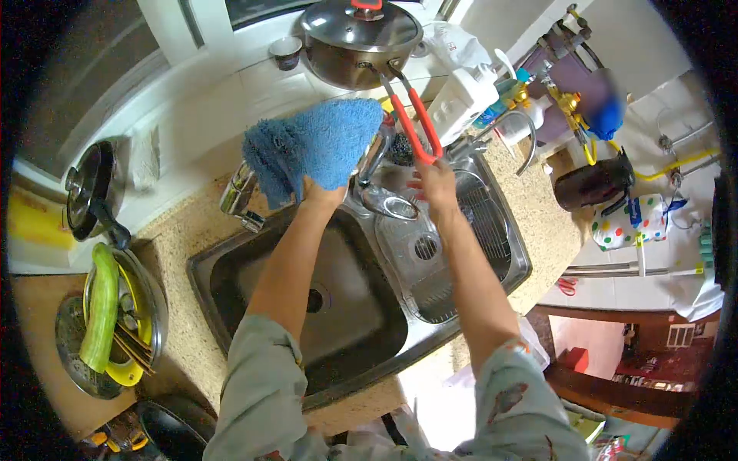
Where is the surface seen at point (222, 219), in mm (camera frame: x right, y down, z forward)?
(-289, -24, 403)

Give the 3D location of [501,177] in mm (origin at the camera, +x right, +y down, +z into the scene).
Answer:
(349, -144, 548)

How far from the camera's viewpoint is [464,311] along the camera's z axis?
0.313 meters

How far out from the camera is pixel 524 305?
1.666 ft

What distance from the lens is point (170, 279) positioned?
0.372 m

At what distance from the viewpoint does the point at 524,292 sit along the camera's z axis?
508mm

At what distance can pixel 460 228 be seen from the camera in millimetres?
329

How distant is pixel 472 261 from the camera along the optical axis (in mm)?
316

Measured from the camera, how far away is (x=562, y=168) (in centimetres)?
57.6

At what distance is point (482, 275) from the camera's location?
1.007ft

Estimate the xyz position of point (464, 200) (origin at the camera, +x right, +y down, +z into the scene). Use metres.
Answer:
(0.258, -0.085, 0.606)

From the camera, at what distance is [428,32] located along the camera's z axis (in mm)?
374
